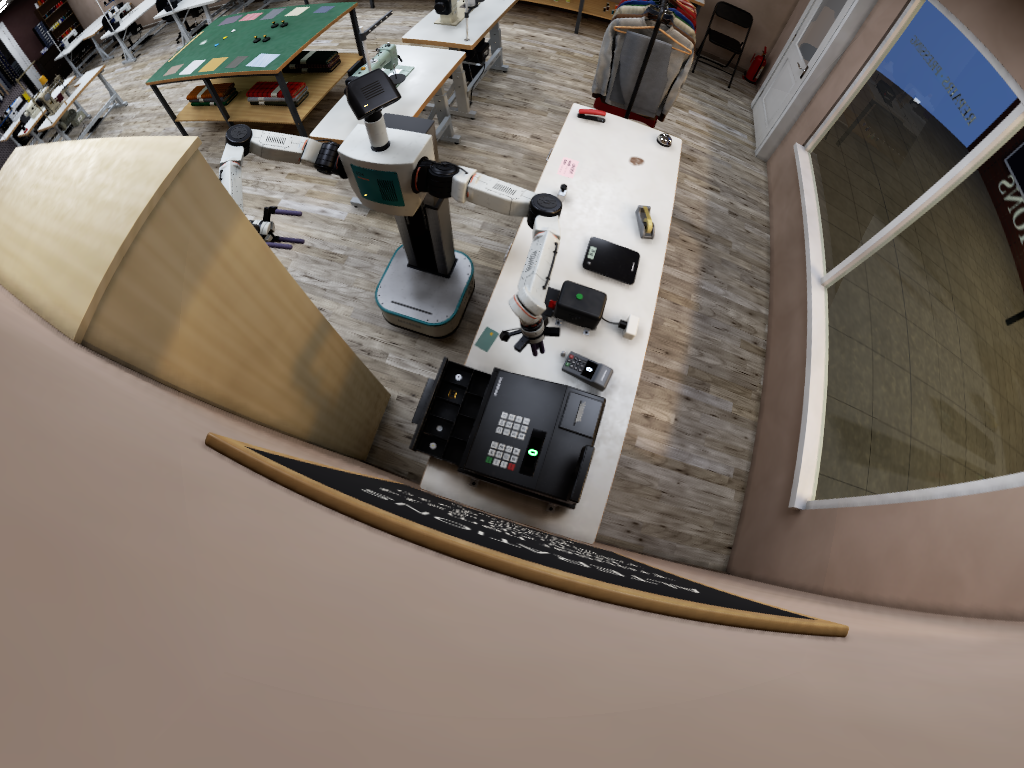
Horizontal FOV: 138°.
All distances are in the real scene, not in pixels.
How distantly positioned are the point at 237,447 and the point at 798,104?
13.597 ft

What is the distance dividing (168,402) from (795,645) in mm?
719

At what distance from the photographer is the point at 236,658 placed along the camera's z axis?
56mm

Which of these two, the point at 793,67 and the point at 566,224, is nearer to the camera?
the point at 566,224

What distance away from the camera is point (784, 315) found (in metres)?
2.45

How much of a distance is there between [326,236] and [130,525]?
3.03 metres

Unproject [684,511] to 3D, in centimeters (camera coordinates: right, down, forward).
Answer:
(101.5, 75.0, 228.8)

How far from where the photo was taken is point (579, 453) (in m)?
1.23

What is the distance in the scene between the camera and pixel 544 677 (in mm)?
105

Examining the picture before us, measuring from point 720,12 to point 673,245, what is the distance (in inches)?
123.79

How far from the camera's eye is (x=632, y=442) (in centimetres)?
238.5

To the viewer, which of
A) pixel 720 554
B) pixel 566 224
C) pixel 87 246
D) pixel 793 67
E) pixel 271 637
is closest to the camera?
pixel 271 637

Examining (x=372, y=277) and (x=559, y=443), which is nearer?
(x=559, y=443)

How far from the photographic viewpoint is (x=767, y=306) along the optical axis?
106.48 inches

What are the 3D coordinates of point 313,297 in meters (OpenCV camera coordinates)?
(-1.292, -0.563, 2.526)

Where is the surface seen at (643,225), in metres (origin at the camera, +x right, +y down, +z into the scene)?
(0.554, -0.667, 1.650)

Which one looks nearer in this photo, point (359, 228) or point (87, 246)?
point (87, 246)

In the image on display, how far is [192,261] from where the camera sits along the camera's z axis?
2.217 feet

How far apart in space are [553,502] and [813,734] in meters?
1.24

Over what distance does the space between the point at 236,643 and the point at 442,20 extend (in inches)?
139.54

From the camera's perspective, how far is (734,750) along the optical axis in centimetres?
6.8

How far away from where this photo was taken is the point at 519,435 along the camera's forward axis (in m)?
1.26

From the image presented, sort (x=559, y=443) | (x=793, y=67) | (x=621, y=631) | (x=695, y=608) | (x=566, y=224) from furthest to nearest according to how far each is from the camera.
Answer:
(x=793, y=67) → (x=566, y=224) → (x=559, y=443) → (x=695, y=608) → (x=621, y=631)
